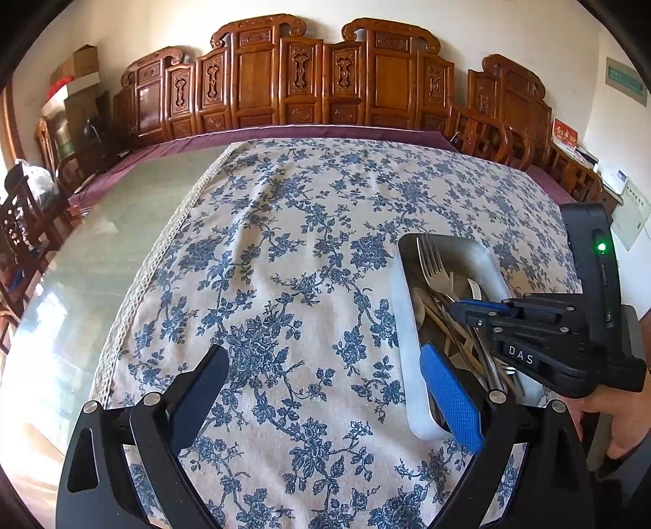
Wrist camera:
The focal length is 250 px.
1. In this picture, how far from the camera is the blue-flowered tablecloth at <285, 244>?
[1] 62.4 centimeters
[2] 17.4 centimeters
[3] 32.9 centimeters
[3] 32.9 centimeters
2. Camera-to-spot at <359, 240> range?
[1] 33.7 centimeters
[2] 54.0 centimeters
[1] 33.7 centimeters
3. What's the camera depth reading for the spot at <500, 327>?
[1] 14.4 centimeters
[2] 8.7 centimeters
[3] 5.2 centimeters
[1] 14.4 centimeters
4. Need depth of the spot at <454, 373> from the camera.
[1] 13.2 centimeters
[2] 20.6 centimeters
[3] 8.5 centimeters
[3] 8.5 centimeters
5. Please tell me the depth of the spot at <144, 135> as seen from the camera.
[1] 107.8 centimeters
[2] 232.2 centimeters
[1] 107.8 centimeters
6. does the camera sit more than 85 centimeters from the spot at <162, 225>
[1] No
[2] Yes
[1] No
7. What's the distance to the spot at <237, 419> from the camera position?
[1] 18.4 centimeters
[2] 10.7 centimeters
[1] 18.4 centimeters
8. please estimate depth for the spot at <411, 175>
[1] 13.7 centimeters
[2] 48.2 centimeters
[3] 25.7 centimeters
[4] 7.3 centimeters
[2] 48.2 centimeters
